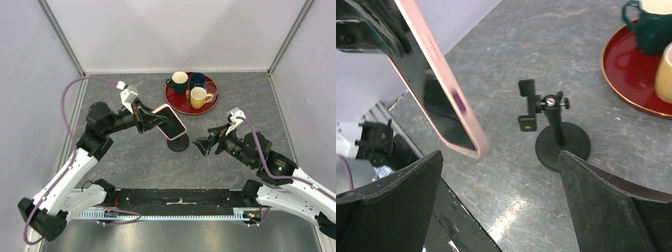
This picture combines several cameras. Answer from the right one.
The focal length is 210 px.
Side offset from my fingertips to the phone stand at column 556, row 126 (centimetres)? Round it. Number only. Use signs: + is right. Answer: +9
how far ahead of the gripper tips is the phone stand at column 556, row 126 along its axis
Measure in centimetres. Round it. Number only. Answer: 14
